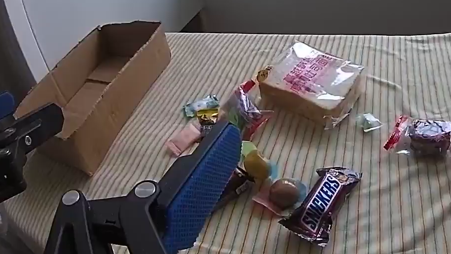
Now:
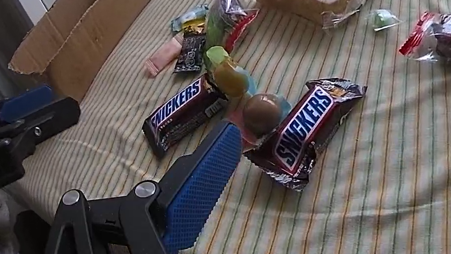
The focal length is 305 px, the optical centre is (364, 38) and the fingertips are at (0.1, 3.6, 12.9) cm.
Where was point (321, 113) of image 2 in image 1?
[333, 193]
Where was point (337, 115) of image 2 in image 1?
[343, 194]
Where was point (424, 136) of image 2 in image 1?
[405, 206]
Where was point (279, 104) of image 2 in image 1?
[298, 186]
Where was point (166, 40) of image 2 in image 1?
[181, 125]
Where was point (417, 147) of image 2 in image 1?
[400, 214]
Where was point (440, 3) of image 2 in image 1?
[411, 107]
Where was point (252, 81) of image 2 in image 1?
[274, 168]
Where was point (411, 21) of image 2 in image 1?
[389, 122]
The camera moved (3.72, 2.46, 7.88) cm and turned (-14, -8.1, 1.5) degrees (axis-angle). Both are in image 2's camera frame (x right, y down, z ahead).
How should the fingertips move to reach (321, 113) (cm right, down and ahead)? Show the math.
In image 1: (333, 193)
Lens distortion: large, but it has little effect on this depth
Corrected for the turn = (333, 193) rotated by (14, 8.1, -1.5) degrees = (380, 108)
Disparity in x = 380 - 321 = 59 px
Pixels from centre = 380 - 364 = 16 px
Depth = (focal length * move right - pixels from centre * move ahead) / disparity = (305 * 3.72 - 16 * 7.88) / 59 = (1134.6 - 126.08) / 59 = 1008.52 / 59 = 17.1 cm
Right of the camera = (x - centre x) * depth / focal length = (321 - 364) * 17.1 / 305 = -2.4 cm
Down from the camera = (y - centre y) * depth / focal length = (113 - 38) * 17.1 / 305 = 4.2 cm
Offset = (right, down, depth) - fingertips = (-2.4, 4.2, 17.1) - (0.1, 3.6, 12.9) = (-2.5, 0.6, 4.2) cm
Is that point where the fingertips would close? no
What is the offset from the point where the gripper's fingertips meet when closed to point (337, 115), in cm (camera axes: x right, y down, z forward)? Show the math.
In image 1: (343, 194)
Lens distortion: large, but it has little effect on this depth
Corrected for the turn = (343, 194) rotated by (14, 8.1, -1.5) degrees = (389, 109)
Disparity in x = 389 - 337 = 52 px
Pixels from centre = 389 - 364 = 25 px
Depth = (focal length * move right - pixels from centre * move ahead) / disparity = (305 * 3.72 - 25 * 7.88) / 52 = (1134.6 - 197) / 52 = 937.6 / 52 = 18.0 cm
Right of the camera = (x - centre x) * depth / focal length = (337 - 364) * 18.0 / 305 = -1.6 cm
Down from the camera = (y - centre y) * depth / focal length = (115 - 38) * 18.0 / 305 = 4.5 cm
Offset = (right, down, depth) - fingertips = (-1.6, 4.5, 18.0) - (0.1, 3.6, 12.9) = (-1.7, 0.9, 5.1) cm
Is that point where the fingertips would close? no
